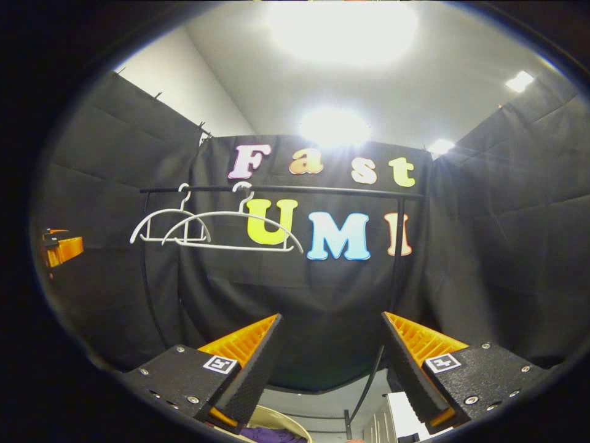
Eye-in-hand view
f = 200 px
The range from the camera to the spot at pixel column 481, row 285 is 0.5 m.
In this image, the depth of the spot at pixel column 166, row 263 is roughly 1.0 m.
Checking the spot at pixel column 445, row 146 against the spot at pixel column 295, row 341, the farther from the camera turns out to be the spot at pixel column 445, row 146.
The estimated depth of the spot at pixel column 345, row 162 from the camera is 1.3 m.
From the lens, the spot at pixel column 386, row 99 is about 1.9 m away.
